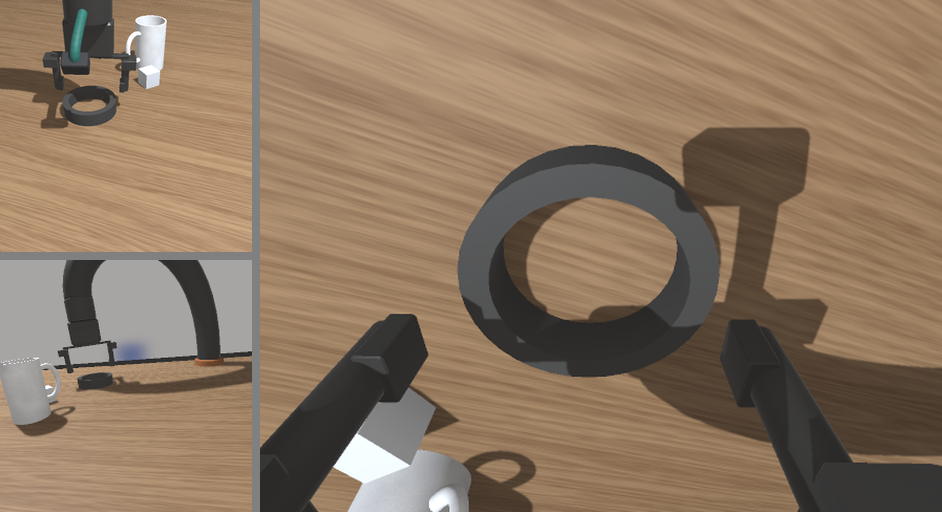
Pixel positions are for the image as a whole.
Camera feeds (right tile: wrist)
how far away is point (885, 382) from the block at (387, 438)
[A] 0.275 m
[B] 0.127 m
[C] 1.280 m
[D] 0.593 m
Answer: [A]
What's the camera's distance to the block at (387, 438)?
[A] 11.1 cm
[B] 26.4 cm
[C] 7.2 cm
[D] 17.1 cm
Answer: [D]
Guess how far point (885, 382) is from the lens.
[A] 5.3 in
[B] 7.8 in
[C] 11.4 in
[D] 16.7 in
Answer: [B]
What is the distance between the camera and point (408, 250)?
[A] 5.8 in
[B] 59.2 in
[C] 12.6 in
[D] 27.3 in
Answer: [A]
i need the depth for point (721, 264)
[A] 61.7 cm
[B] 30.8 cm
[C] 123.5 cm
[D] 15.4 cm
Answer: [D]
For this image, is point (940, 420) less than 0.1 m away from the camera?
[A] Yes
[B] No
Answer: [B]
